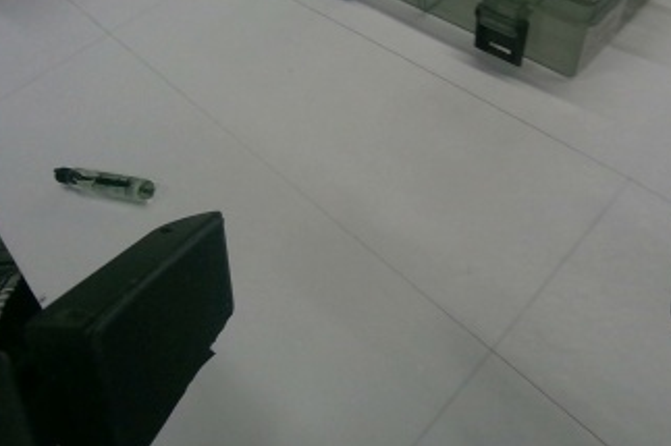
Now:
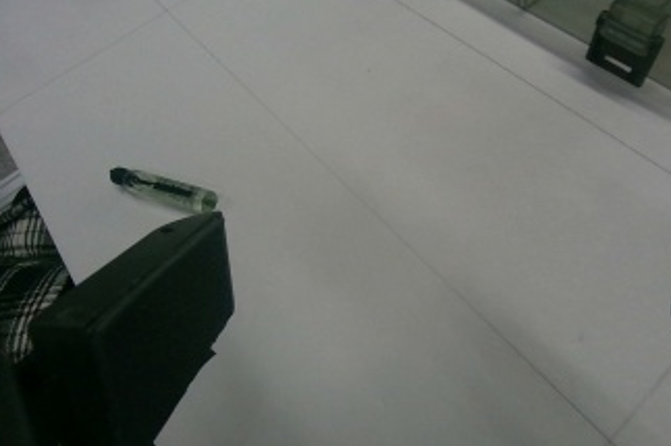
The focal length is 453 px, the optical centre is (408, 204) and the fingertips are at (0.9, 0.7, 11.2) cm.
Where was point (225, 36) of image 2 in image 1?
[163, 51]
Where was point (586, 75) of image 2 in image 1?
[477, 60]
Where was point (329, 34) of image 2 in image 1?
[257, 44]
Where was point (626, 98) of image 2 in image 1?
[510, 77]
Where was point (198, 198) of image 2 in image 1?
[136, 187]
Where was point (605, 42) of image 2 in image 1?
[487, 30]
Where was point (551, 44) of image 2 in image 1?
[448, 38]
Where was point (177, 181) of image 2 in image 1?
[117, 174]
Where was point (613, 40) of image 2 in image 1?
[491, 27]
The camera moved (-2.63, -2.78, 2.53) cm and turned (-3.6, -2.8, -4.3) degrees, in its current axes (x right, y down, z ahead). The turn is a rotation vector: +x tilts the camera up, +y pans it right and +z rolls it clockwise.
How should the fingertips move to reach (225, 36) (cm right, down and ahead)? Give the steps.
Match in image 1: (163, 51)
Lens distortion: small
Without the rotation = (163, 51) rotated by (3.6, 2.8, 4.3) degrees = (198, 5)
Parallax in y = 5 − 36 = -31 px
Pixels from centre = 5 − 204 = -199 px
Depth = (focal length × move down − pixels from centre × move ahead) / parallax = (453 × (-2.78) − (-199) × 2.53) / (-31) = (-1259.34 − (-503.47)) / (-31) = -755.87 / (-31) = 24.4 cm
Right of the camera ≈ -9.9 cm
Down from the camera ≈ -9.2 cm
From the fingertips = (right, down, depth) − fingertips = (-9.9, -9.2, 24.4) − (0.9, 0.7, 11.2) = (-10.8, -9.9, 13.2) cm
If I closed now, would that point be between the fingertips? no
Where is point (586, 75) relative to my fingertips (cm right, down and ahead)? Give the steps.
Match in image 1: (477, 60)
Lens distortion: small
Without the rotation = (477, 60) rotated by (3.6, 2.8, 4.3) degrees = (514, 33)
Parallax in x = 514 − 586 = -72 px
Pixels from centre = 514 − 408 = 106 px
Depth = (focal length × move right − pixels from centre × move ahead) / parallax = (453 × (-2.63) − 106 × 2.53) / (-72) = (-1191.39 − 268.18) / (-72) = -1459.57 / (-72) = 20.3 cm
Right of the camera = (x − centre x) × depth / focal length = (586 − 408) × 20.3 / 453 = 8.0 cm
Down from the camera = (y − centre y) × depth / focal length = (75 − 204) × 20.3 / 453 = -5.8 cm
From the fingertips = (right, down, depth) − fingertips = (8.0, -5.8, 20.3) − (0.9, 0.7, 11.2) = (7.1, -6.5, 9.1) cm
If I closed now, would that point be between the fingertips? no
